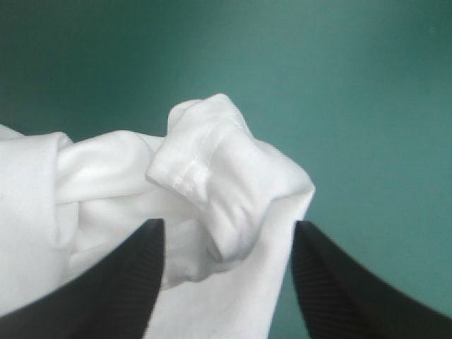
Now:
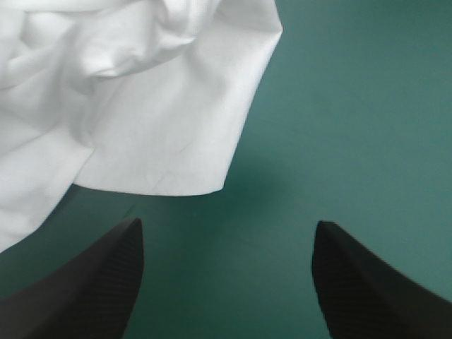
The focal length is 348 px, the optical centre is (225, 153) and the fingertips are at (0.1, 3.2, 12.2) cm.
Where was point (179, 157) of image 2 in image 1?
[223, 315]
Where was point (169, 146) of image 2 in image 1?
[214, 305]
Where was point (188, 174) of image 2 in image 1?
[233, 332]
